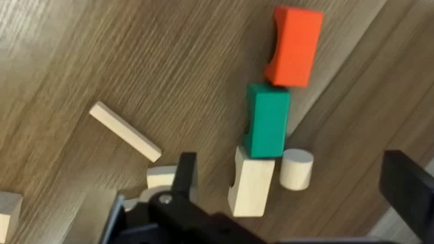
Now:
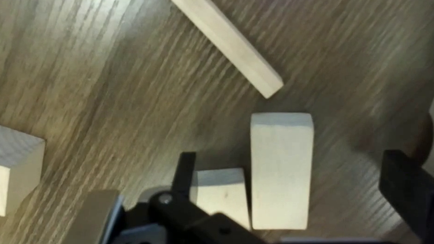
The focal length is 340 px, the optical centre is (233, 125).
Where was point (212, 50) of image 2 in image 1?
[121, 141]
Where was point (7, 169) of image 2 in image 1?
[8, 216]
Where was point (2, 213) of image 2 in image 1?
[3, 241]
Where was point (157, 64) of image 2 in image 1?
[92, 148]
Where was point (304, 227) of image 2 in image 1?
hidden
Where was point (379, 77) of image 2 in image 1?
[208, 145]
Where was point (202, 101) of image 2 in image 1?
[119, 164]
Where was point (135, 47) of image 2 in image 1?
[80, 140]
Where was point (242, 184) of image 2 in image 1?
hidden
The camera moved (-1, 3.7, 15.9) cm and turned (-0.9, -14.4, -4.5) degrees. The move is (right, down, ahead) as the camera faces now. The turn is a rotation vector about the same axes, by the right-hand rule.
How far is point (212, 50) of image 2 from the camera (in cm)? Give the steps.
Same point in image 1: (121, 141)
Lens distortion: small
Without the rotation = (121, 141) rotated by (0.9, 14.4, 4.5) degrees = (210, 130)
Disparity in y = 130 − 50 = 80 px
Pixels from centre = 130 − 125 = 5 px
Depth = (focal length × move down − pixels from centre × move ahead) ÷ disparity = (340 × 3.7 − 5 × 15.9) ÷ 80 = (1258 − 79.5) ÷ 80 = 1178.5 ÷ 80 = 14.7 cm
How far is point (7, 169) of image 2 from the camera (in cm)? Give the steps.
Same point in image 1: (8, 216)
Lens distortion: small
Without the rotation = (8, 216) rotated by (0.9, 14.4, 4.5) degrees = (111, 187)
Disparity in x = 111 − 7 = 104 px
Pixels from centre = 111 − 233 = -122 px
Depth = (focal length × move right − pixels from centre × move ahead) ÷ disparity = (340 × (-1) − (-122) × 15.9) ÷ 104 = (-340 − (-1939.8)) ÷ 104 = 1599.8 ÷ 104 = 15.4 cm
